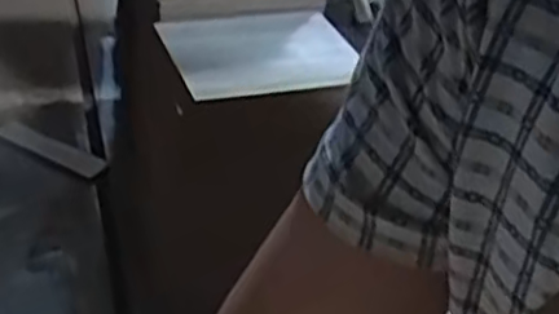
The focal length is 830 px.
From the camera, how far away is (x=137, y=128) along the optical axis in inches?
40.72

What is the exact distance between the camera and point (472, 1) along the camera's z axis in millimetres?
280

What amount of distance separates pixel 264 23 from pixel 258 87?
115mm

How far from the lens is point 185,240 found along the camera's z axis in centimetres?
66.1

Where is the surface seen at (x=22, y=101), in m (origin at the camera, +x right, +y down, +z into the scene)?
(-0.340, -0.074, 1.092)

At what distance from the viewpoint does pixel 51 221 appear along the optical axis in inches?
35.91

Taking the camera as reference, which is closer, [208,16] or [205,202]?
[205,202]

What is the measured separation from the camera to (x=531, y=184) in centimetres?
26.6

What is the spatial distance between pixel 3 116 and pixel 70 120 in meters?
0.087

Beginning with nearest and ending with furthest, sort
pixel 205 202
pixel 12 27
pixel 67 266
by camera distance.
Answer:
1. pixel 205 202
2. pixel 67 266
3. pixel 12 27

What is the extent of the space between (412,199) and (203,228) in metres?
0.369

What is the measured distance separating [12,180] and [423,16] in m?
0.741

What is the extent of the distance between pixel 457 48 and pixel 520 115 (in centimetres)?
3.3

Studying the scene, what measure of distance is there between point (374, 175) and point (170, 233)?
1.156 ft

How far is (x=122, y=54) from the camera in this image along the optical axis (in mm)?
1171

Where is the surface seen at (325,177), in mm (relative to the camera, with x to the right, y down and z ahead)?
(19, 9, 348)

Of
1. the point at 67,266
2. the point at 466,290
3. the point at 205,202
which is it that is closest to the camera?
the point at 466,290

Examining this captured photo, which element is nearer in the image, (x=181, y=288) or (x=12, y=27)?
(x=181, y=288)

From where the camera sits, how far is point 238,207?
671 millimetres

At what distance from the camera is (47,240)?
88.6cm

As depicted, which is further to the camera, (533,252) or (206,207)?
(206,207)

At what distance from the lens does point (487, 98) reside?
0.276 m

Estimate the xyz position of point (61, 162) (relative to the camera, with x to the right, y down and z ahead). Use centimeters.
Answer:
(-26.0, 0.6, 98.3)
